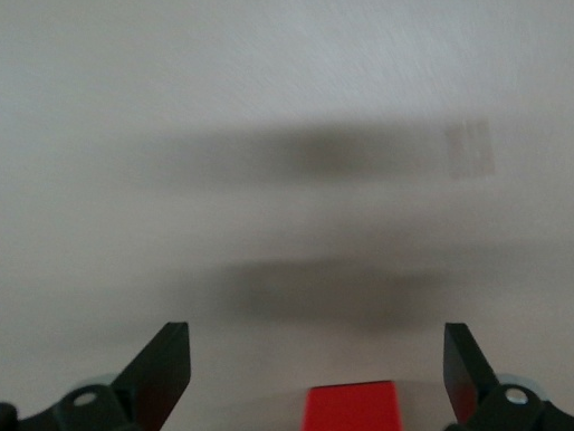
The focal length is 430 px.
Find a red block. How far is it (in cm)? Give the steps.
Location: (360, 408)
Edges: (306, 406), (398, 406)
Apparent size = 398 − 306 = 92 px
Actual size ≈ 4.9 cm
Distance = focal length × actual size ÷ apparent size = 430 × 4.9 ÷ 92 = 22.9 cm
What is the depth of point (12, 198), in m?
0.228
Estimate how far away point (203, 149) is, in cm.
22.3
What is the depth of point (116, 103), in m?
0.220
